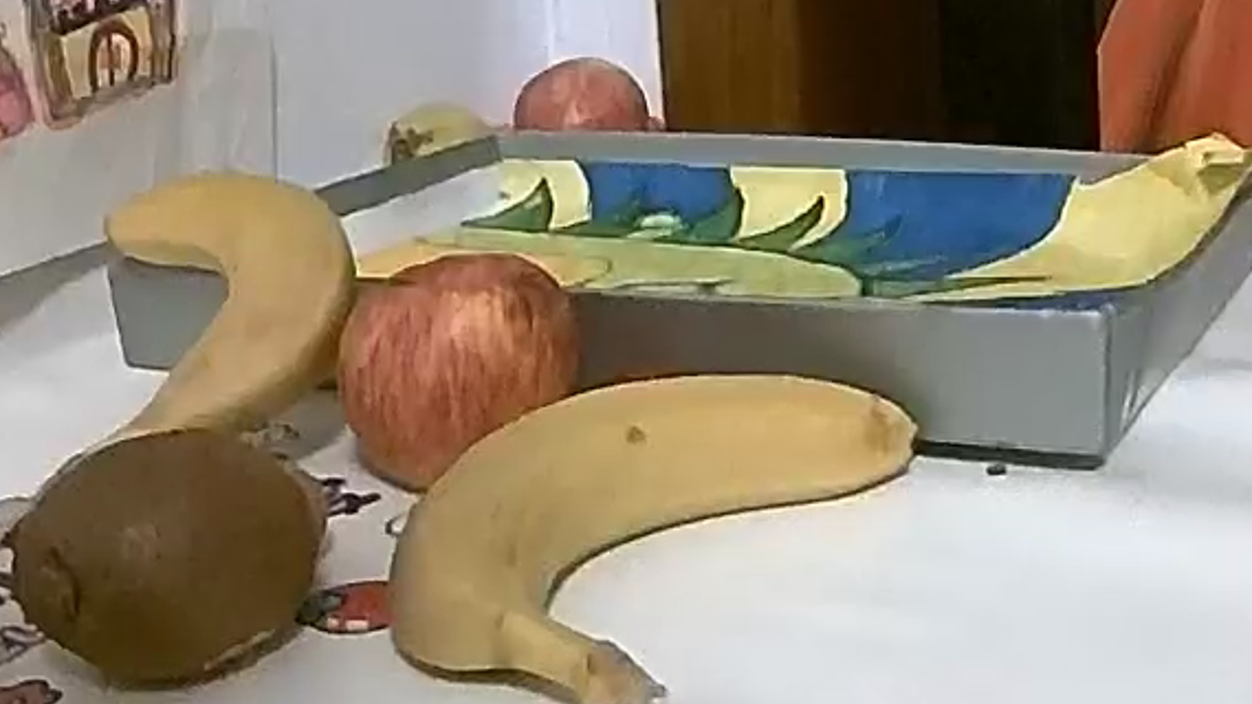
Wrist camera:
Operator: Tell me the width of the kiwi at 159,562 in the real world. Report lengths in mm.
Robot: I'd estimate 57 millimetres.
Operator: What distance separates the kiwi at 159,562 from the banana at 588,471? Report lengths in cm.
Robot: 10.1 centimetres
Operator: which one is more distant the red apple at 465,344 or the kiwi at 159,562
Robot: My answer is the red apple.
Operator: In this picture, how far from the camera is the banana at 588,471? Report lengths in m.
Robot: Depth: 0.372 metres.
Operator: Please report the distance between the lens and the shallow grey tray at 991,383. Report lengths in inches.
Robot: It's about 16.0 inches away.
